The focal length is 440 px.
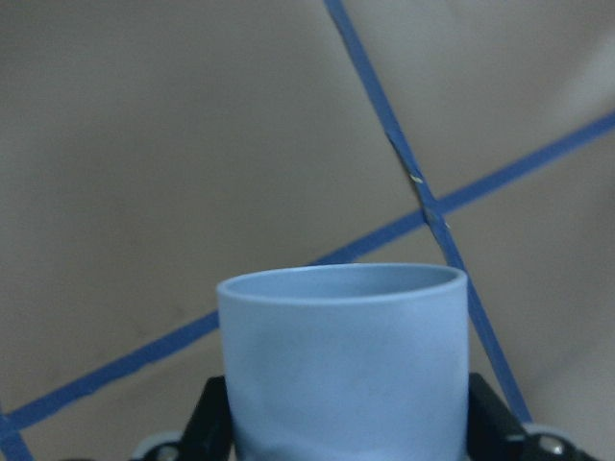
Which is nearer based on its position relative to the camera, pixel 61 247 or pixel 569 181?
pixel 61 247

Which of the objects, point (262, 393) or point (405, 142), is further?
point (405, 142)

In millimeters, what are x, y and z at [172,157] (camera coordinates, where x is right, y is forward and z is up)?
(-69, 217, 34)

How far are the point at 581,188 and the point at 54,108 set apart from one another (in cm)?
29.1

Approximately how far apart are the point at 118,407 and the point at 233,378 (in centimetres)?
10.8

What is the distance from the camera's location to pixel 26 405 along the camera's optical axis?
19.7 cm

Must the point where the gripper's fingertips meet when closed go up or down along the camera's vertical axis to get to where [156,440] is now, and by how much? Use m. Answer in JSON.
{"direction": "down", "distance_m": 0.040}

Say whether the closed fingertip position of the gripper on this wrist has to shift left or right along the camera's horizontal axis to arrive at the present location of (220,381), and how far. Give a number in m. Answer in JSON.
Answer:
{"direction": "left", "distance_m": 0.041}

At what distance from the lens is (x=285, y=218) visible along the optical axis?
0.741 ft

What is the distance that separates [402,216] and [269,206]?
0.236ft

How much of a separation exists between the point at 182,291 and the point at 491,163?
18.3 centimetres

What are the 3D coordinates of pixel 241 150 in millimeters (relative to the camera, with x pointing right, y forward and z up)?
(-36, 224, 39)

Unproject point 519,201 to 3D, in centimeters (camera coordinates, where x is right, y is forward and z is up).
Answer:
(12.0, 25.8, 1.5)

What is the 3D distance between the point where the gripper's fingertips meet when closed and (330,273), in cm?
4.8

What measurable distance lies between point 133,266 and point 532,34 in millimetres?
260

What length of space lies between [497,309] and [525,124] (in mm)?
109

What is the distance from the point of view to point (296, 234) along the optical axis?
22.5 cm

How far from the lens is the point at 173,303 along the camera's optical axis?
0.701ft

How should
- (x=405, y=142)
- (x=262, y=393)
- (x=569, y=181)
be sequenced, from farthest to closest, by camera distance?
(x=569, y=181)
(x=405, y=142)
(x=262, y=393)

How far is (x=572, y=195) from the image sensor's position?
0.266 metres

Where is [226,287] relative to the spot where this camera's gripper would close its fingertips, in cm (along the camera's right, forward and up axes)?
(-4.3, 0.3, 3.8)

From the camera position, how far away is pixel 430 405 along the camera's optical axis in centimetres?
12.7

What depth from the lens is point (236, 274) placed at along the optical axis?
0.220 m

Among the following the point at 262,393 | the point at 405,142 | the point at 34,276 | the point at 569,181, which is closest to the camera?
the point at 262,393

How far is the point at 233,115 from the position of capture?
0.224m

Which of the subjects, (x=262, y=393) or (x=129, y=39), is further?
(x=129, y=39)

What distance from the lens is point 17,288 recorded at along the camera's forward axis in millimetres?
195
